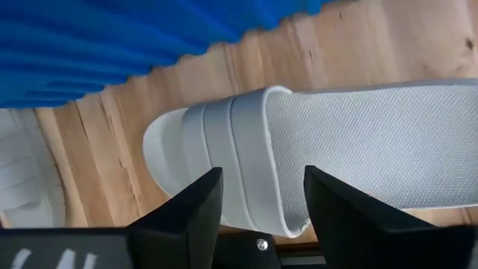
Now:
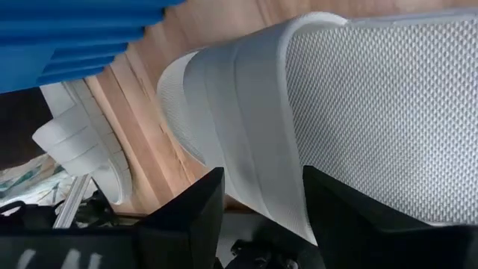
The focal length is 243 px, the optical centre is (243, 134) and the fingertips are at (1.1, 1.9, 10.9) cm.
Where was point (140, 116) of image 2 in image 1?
[98, 151]
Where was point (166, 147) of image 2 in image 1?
[122, 181]
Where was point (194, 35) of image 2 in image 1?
[177, 93]
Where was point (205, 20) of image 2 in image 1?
[189, 83]
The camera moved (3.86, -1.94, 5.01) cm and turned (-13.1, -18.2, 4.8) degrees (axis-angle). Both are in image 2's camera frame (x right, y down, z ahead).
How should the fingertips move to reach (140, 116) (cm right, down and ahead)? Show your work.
Same point in image 1: (98, 151)
Lens distortion: small
With the camera's turn undone = (98, 151) rotated by (13.1, 18.2, -4.8) degrees = (188, 104)
Shift in x = 188 - 140 = 48 px
Pixels from centre = 188 - 243 = -55 px
Depth = (focal length × move right - pixels from centre × move ahead) / shift = (243 × 3.86 - (-55) × 5.01) / 48 = (937.98 - (-275.55)) / 48 = 1213.53 / 48 = 25.3 cm
Right of the camera = (x - centre x) × depth / focal length = (140 - 243) × 25.3 / 243 = -10.7 cm
Down from the camera = (y - centre y) × depth / focal length = (116 - 134) × 25.3 / 243 = -1.9 cm
From the fingertips = (right, down, depth) - fingertips = (-10.7, -1.9, 25.3) - (1.1, 1.9, 10.9) = (-11.8, -3.8, 14.4) cm
If I closed now, would that point be between the fingertips? no
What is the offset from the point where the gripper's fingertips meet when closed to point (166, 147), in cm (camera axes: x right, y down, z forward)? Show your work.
Same point in image 1: (122, 181)
Lens distortion: small
With the camera's turn undone = (122, 181) rotated by (13.1, 18.2, -4.8) degrees = (211, 129)
Shift in x = 211 - 166 = 45 px
Pixels from centre = 211 - 243 = -32 px
Depth = (focal length × move right - pixels from centre × move ahead) / shift = (243 × 3.86 - (-32) × 5.01) / 45 = (937.98 - (-160.32)) / 45 = 1098.3 / 45 = 24.4 cm
Right of the camera = (x - centre x) × depth / focal length = (166 - 243) × 24.4 / 243 = -7.7 cm
Down from the camera = (y - centre y) × depth / focal length = (147 - 134) × 24.4 / 243 = 1.3 cm
From the fingertips = (right, down, depth) - fingertips = (-7.7, 1.3, 24.4) - (1.1, 1.9, 10.9) = (-8.8, -0.6, 13.5) cm
If I closed now, would that point be between the fingertips? no
